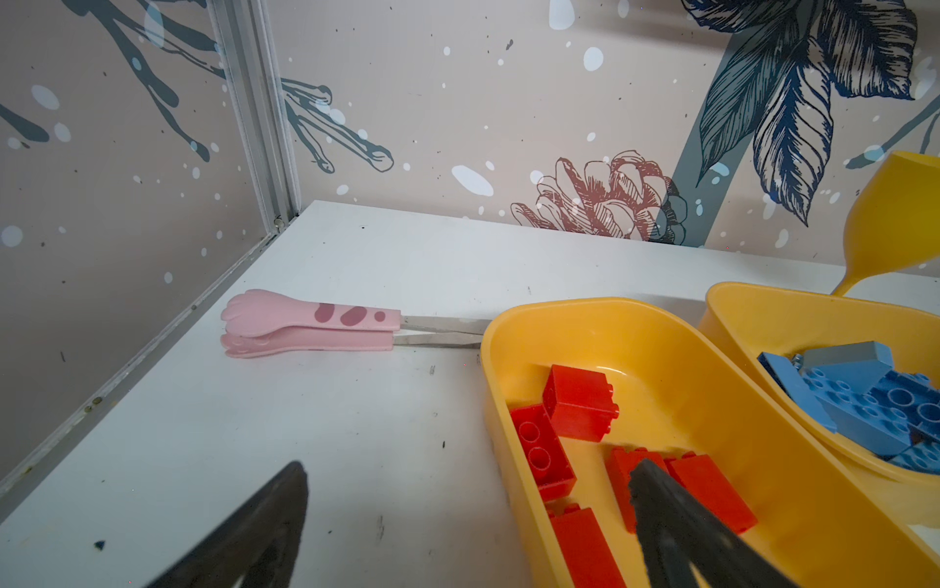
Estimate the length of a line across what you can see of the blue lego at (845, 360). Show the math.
True size ≈ 3.3 cm
Endpoints: (844, 345), (849, 385)
Size in the image = √((849 - 844)² + (385 - 345)²) = 40 px
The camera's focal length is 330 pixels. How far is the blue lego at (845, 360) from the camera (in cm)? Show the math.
Depth = focal length × true size / size in the image = 330 × 3.3 / 40 = 27.2 cm
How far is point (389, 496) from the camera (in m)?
0.19
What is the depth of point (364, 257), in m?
0.38
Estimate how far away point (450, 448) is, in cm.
21.7
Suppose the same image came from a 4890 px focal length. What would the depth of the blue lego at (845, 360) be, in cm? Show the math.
Depth = focal length × true size / size in the image = 4890 × 3.3 / 40 = 403.4 cm
